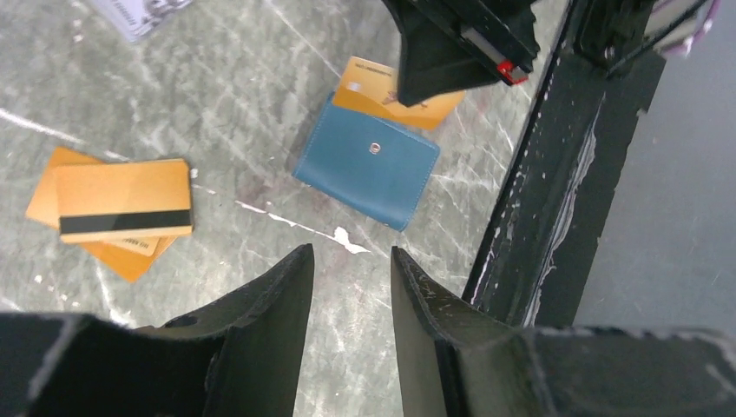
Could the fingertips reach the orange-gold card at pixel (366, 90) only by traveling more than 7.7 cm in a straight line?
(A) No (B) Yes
B
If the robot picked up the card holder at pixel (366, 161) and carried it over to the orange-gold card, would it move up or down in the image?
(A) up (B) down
A
